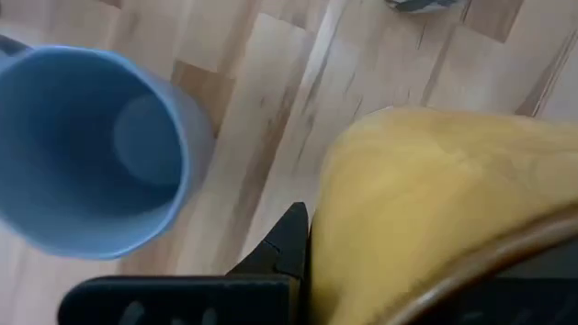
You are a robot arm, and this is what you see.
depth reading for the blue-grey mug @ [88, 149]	18.1 cm
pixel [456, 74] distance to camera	22.0 cm
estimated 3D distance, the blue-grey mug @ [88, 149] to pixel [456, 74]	25.7 cm
